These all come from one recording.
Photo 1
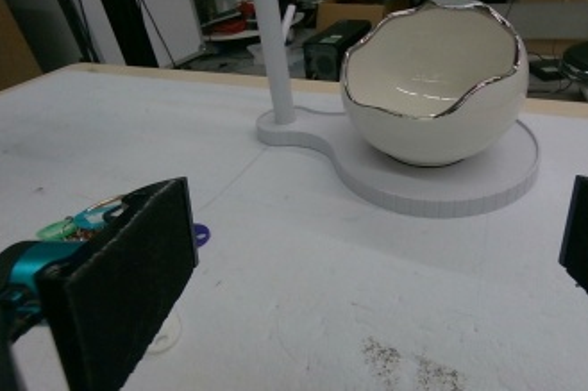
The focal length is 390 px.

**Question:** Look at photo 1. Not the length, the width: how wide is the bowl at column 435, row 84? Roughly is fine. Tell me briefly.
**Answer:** Maybe 12 cm.

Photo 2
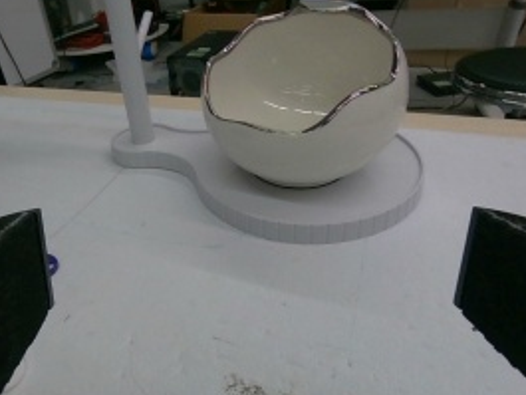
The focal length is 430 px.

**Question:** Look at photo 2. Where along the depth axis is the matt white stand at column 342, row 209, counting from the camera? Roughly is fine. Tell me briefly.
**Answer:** 28 cm or so.

